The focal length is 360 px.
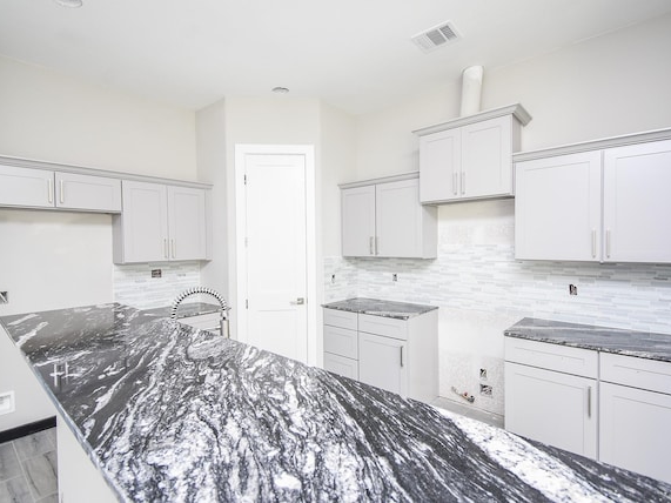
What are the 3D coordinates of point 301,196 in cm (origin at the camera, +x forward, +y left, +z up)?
(367, 34, 55)

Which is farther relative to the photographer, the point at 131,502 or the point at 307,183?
the point at 307,183

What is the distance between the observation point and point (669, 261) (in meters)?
2.08

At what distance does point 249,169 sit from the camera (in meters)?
3.61

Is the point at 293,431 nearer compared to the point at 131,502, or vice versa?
the point at 131,502

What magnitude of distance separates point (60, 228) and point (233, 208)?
4.71 ft

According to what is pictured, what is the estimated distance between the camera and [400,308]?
3452mm

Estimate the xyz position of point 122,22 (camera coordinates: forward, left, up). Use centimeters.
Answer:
(248, 144, 155)

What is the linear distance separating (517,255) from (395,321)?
3.70ft

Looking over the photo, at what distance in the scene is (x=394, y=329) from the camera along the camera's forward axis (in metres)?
3.15

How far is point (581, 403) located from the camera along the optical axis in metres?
2.19

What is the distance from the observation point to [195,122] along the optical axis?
13.3 ft

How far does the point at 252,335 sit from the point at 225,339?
6.52 feet

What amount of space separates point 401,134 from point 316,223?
132 cm

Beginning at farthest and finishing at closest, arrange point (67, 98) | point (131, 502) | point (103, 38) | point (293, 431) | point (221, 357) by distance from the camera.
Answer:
point (67, 98) > point (103, 38) > point (221, 357) > point (293, 431) > point (131, 502)

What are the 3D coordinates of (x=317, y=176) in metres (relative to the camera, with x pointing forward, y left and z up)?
(3.66, 0.17, 0.76)

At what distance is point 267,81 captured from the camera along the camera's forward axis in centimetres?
332

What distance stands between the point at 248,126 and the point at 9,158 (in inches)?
72.7

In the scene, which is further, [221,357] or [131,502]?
[221,357]

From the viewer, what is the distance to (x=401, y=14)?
7.86ft

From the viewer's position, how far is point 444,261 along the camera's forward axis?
11.3ft

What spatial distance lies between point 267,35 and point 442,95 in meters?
1.72

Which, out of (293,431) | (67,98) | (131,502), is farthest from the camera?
(67,98)
